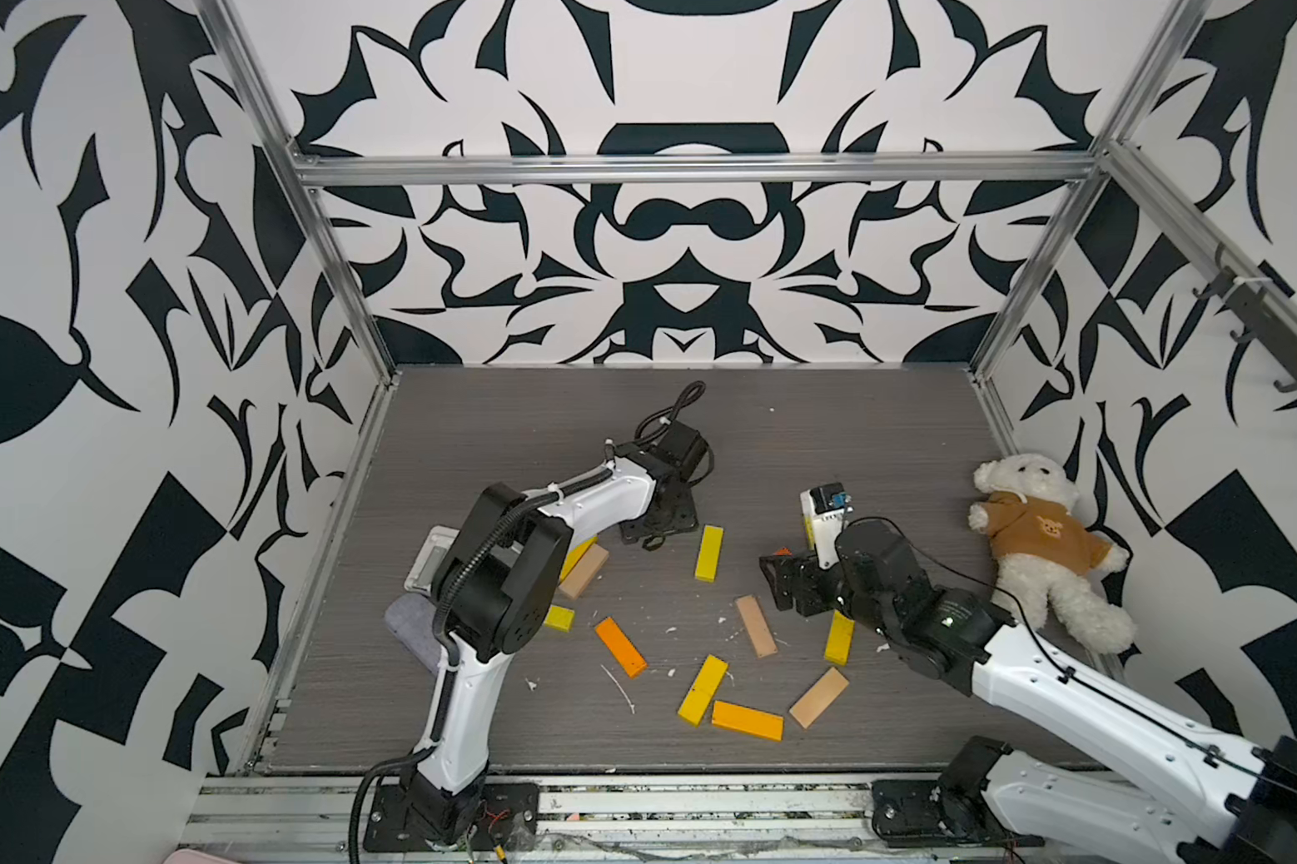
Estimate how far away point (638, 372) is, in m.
1.25
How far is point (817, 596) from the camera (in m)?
0.72
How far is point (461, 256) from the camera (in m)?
1.08
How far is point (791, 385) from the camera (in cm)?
125.5
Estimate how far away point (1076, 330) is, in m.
1.01
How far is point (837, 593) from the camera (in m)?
0.69
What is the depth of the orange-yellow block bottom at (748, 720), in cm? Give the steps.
True size ~ 9.3 cm
Endpoints: (713, 711), (783, 729)
Size in the image = sqrt((783 - 713)**2 + (729 - 711)**2) = 72 px
Focal length ~ 630 px
Depth = focal length * true size / size in the image = 630 * 9.3 / 72 = 81.4 cm
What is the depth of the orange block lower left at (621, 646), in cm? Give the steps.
True size ~ 9.5 cm
Endpoints: (600, 619), (642, 674)
Size in the image = sqrt((642 - 600)**2 + (674 - 619)**2) = 69 px
Depth = focal length * true size / size in the image = 630 * 9.5 / 69 = 86.7 cm
